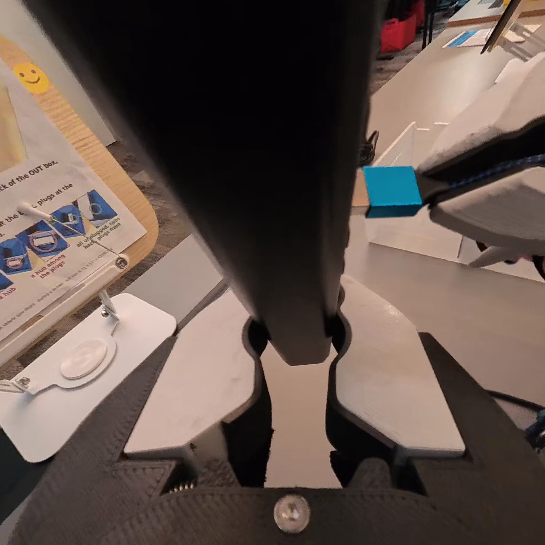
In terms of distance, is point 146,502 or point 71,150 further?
point 71,150

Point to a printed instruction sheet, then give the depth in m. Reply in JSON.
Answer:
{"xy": [35, 230], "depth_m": 0.319}

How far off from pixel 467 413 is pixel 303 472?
262 mm

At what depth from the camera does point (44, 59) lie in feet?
10.91

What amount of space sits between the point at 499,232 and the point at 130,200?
0.38 m

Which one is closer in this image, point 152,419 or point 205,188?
point 205,188

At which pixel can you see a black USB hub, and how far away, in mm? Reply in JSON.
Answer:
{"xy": [213, 92], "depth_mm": 34}

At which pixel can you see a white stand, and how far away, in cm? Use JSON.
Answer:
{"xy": [86, 369], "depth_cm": 42.4}

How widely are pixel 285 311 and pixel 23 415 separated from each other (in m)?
0.48

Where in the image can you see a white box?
(403, 159)

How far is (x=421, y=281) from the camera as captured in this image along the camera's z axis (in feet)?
1.31

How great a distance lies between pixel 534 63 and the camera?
8.6 centimetres

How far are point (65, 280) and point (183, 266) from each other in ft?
0.78

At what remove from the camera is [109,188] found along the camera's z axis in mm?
362

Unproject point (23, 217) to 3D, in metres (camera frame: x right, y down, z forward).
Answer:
(-0.229, -0.048, 0.316)

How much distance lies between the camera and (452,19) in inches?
56.90

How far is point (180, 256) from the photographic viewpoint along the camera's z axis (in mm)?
585

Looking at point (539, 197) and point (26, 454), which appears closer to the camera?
point (539, 197)

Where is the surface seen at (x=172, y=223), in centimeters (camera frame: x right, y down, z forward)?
(-66.4, -31.8, 220.0)

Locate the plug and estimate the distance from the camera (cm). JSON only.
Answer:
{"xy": [391, 191], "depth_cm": 8.4}

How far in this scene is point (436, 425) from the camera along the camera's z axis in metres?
0.06

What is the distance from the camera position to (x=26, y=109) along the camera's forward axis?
31.9cm
